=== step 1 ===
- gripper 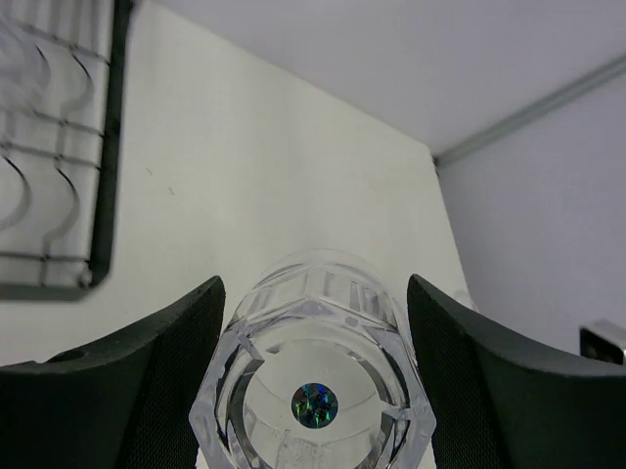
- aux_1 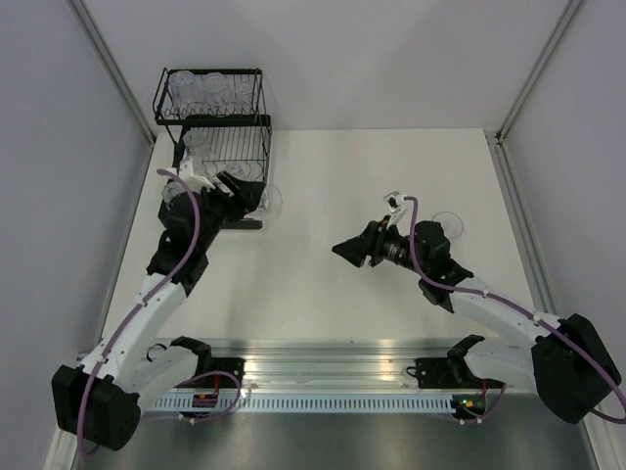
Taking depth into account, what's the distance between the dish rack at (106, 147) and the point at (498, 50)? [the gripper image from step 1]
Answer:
61.3 centimeters
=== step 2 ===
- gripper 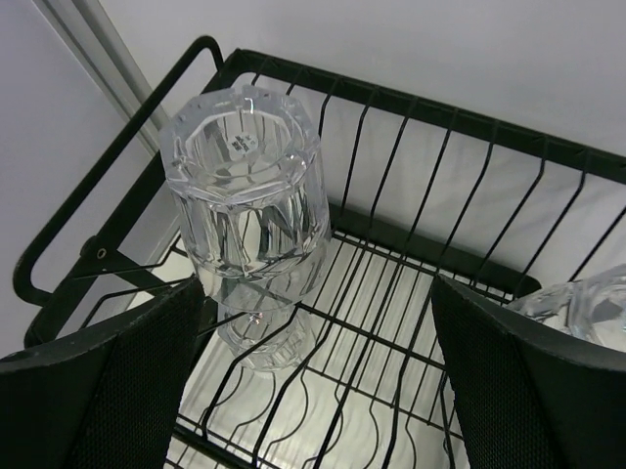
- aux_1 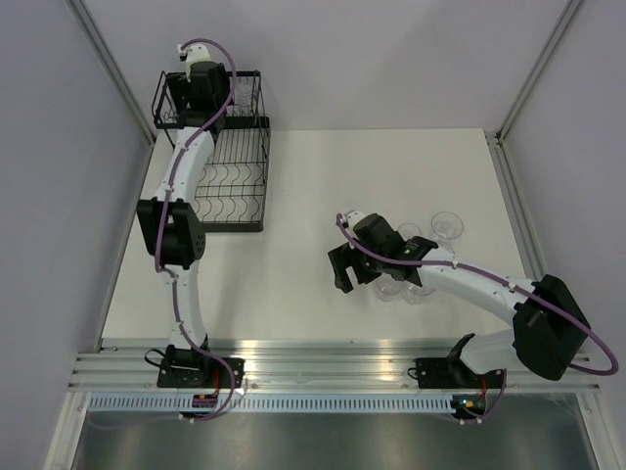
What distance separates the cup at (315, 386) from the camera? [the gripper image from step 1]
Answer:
11.8 centimeters
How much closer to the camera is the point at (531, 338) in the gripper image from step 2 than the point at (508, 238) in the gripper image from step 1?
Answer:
75.8 centimeters
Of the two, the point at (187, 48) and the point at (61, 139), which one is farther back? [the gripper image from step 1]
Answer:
the point at (187, 48)
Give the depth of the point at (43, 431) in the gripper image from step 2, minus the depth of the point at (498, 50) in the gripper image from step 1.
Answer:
-56.9 centimeters
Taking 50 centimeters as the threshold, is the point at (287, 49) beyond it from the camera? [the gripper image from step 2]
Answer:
no
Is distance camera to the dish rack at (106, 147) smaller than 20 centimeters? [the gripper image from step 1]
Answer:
no
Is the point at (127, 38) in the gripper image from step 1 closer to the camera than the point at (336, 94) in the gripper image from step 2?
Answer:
no
